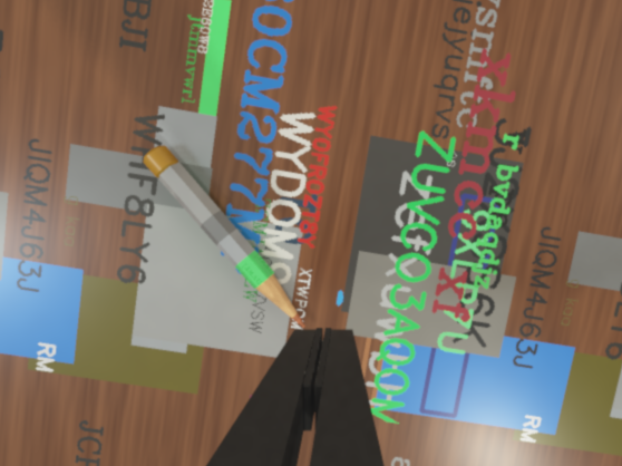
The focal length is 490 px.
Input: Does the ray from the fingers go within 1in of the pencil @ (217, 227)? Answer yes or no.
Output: no
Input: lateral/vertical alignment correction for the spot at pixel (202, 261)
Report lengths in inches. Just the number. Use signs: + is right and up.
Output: [-2.1, 0.5]
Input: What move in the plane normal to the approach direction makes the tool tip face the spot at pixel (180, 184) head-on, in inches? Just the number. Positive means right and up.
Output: [-2.3, 1.8]
